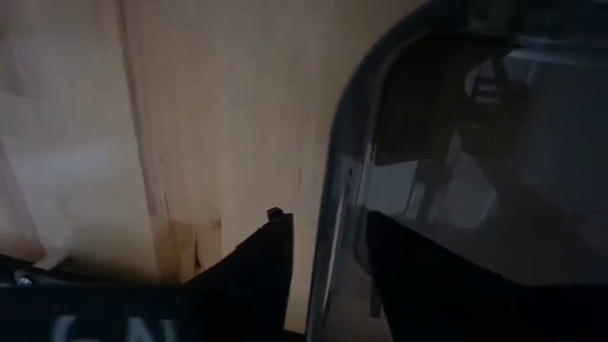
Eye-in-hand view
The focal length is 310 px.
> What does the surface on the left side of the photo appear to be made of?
It appears to be wood.
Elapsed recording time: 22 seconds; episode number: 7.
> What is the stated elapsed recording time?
22 seconds.
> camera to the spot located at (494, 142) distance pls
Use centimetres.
Approx. 12 centimetres.
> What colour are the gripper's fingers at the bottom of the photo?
The gripper's fingers are black.
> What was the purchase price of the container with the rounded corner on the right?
The price of the container cannot be determined from the photo.
